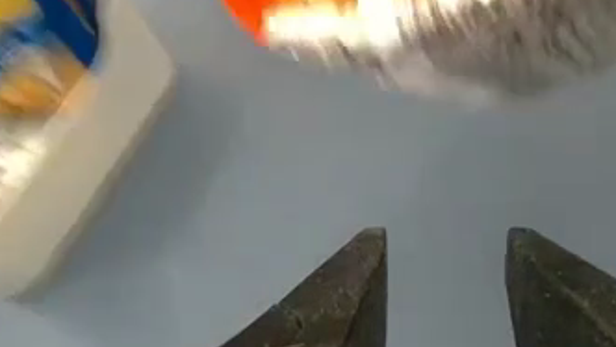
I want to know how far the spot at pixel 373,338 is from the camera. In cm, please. Around 8.6 cm.
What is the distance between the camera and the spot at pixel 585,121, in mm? Around 283 mm.
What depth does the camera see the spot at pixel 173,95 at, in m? Around 0.407 m.
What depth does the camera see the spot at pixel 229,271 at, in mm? Around 329 mm.
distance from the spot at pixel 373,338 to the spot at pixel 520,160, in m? Around 0.227 m.
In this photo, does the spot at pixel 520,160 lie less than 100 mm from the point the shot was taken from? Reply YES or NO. NO.
